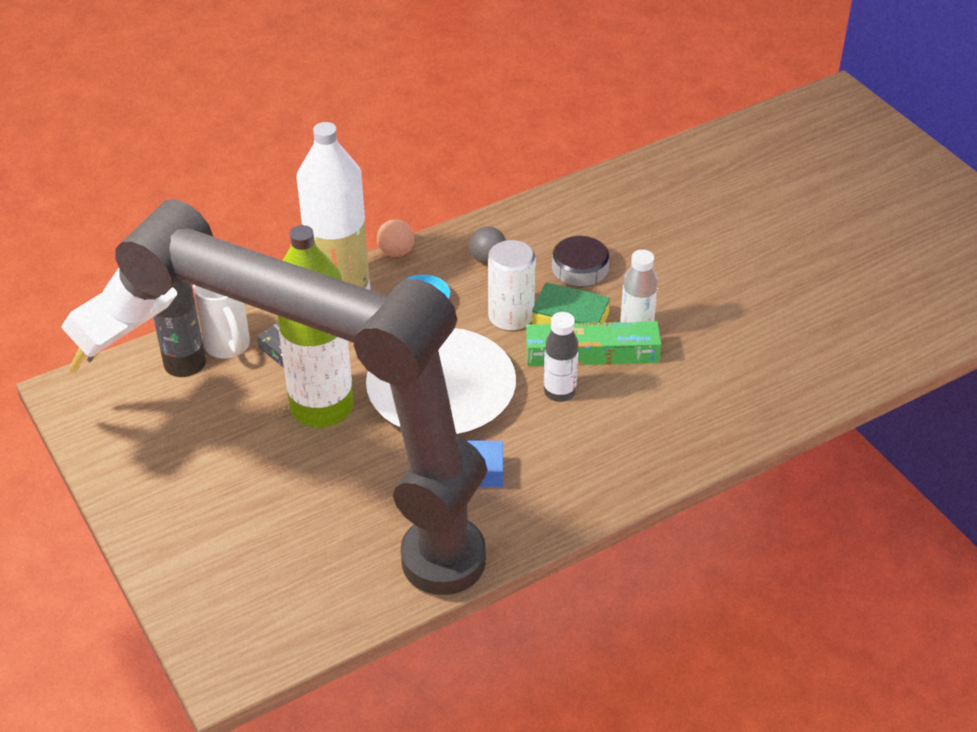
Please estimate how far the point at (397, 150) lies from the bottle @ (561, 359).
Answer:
approx. 1.75 metres
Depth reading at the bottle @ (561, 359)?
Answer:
approx. 2.11 metres
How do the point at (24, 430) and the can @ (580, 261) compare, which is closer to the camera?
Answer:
the can @ (580, 261)
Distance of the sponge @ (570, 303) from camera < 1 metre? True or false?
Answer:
false
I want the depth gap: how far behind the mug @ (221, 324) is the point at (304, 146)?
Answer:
approx. 1.58 metres
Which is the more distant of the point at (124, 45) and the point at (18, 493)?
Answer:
the point at (124, 45)
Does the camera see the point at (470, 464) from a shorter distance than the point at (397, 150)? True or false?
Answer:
true
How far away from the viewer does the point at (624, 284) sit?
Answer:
approx. 2.20 metres
